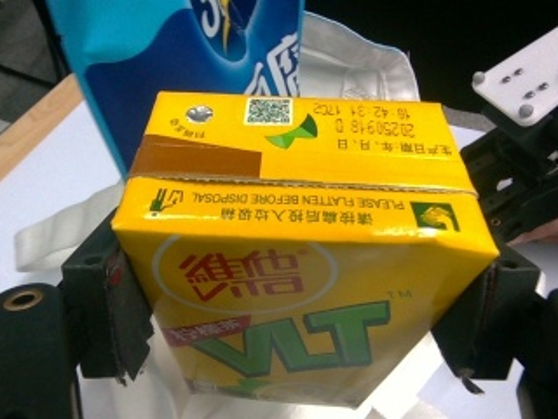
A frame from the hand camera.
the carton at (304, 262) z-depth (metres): 0.072
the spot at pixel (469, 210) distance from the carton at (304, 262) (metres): 0.032
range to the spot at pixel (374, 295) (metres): 0.080
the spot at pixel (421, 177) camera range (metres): 0.077
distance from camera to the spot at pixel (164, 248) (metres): 0.070
